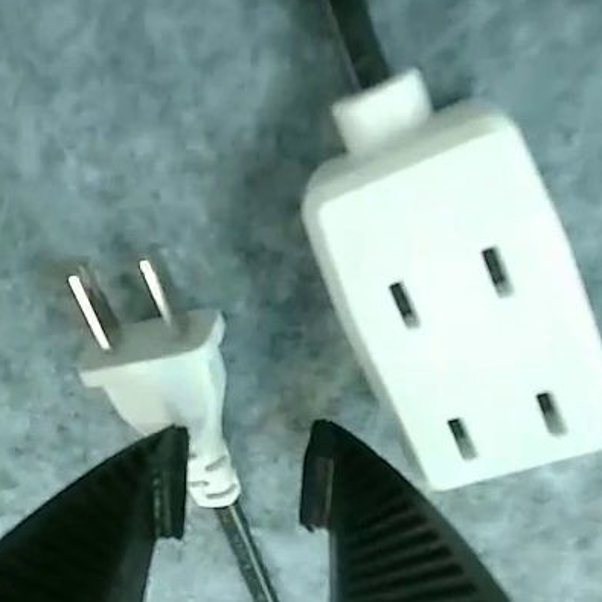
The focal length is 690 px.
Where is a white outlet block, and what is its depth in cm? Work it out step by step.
Location: (462, 288)
Endpoints: (376, 85), (528, 466)
Span in pixels = √((528 − 376)² + (466 − 85)²) = 410 px
Physical span ≈ 5.8 cm
Distance from the camera = focal length × physical span ÷ span in pixels = 690 × 5.8 ÷ 410 = 9.8 cm
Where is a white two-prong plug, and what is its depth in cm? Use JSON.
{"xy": [157, 374], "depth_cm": 11.4}
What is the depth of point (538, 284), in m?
0.088
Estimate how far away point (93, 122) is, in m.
0.101
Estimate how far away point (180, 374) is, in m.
0.113
